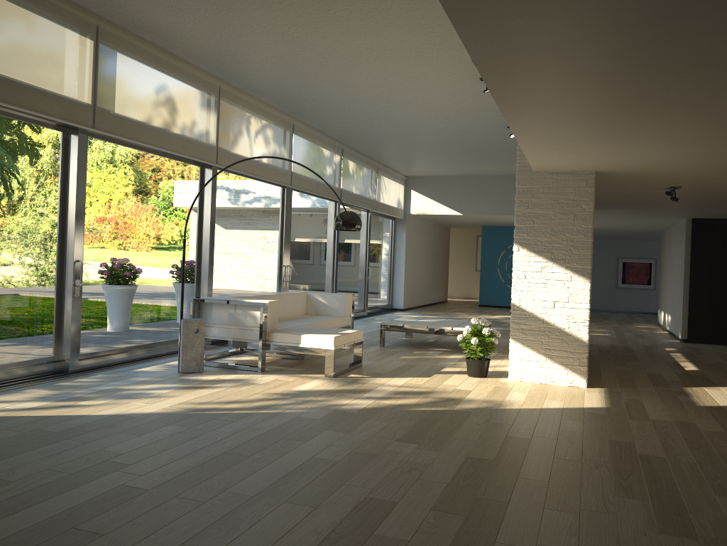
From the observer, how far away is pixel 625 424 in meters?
4.37

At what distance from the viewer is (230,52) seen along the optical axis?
6148mm

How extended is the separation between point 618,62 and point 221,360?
4.84 meters

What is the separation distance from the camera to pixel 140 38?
5845mm

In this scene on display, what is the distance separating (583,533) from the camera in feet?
8.23

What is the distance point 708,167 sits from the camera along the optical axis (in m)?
5.25

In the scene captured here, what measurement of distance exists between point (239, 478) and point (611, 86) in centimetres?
261

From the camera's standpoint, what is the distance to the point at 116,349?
5.92 meters

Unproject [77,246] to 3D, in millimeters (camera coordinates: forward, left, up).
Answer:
(5374, 2445, 158)

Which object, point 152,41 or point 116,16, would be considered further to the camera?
point 152,41

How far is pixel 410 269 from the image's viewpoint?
14747 mm

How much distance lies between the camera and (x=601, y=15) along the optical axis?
88.1 inches

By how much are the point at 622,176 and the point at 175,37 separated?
436cm

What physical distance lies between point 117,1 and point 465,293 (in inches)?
678

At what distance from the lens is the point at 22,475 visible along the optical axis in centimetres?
291

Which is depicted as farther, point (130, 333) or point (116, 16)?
point (130, 333)

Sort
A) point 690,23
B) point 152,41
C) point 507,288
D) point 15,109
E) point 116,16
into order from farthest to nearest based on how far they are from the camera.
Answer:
point 507,288 → point 152,41 → point 116,16 → point 15,109 → point 690,23

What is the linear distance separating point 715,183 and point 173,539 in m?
5.87

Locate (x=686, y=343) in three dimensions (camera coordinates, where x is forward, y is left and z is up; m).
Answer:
(9.74, -4.99, -1.22)

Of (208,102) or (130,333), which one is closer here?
(130,333)

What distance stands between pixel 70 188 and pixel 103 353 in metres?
1.52

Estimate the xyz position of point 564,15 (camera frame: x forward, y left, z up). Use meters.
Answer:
(2.25, -0.72, 0.89)

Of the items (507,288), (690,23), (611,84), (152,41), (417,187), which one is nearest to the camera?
(690,23)
